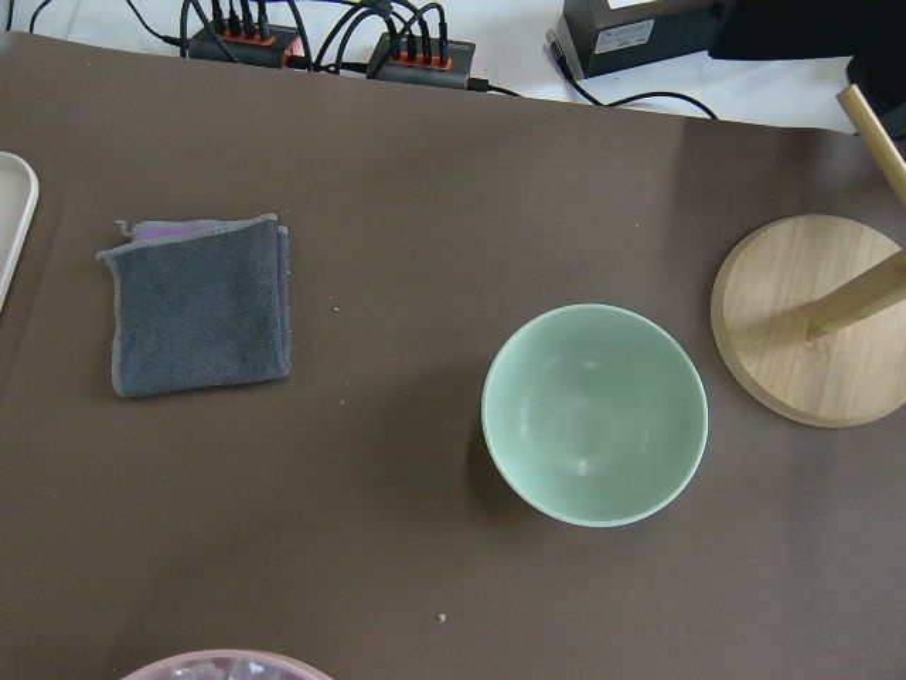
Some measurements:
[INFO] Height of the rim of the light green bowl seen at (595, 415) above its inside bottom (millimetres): 46 mm
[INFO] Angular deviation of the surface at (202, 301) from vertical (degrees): 88 deg
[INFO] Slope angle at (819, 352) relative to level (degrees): 2 deg
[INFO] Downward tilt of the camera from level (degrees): 76 deg
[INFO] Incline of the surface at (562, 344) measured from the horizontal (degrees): 54 deg
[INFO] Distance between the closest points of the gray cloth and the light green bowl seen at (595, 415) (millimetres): 141 mm
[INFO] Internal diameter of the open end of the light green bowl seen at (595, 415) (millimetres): 123 mm
